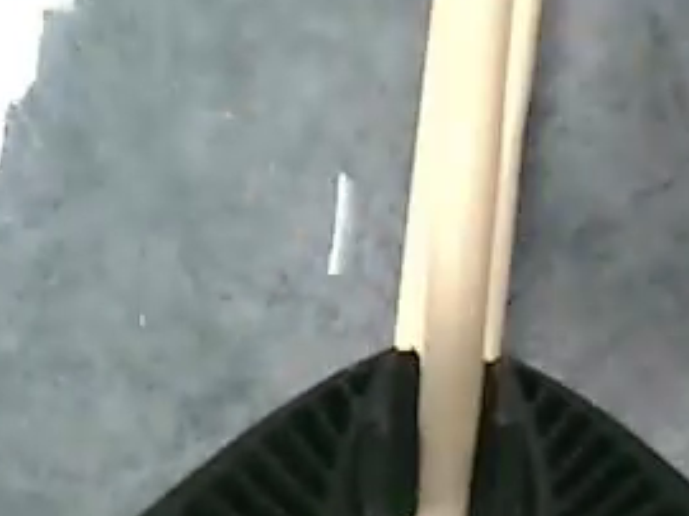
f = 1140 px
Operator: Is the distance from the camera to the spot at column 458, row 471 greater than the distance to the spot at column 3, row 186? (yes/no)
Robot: no
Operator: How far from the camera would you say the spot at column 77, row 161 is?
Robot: approximately 5.9 inches
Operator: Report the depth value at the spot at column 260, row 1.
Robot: approximately 5.5 inches
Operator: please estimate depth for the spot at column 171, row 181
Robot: approximately 5.9 inches
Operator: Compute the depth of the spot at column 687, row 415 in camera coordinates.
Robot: approximately 5.8 inches
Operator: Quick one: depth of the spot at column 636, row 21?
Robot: approximately 5.3 inches
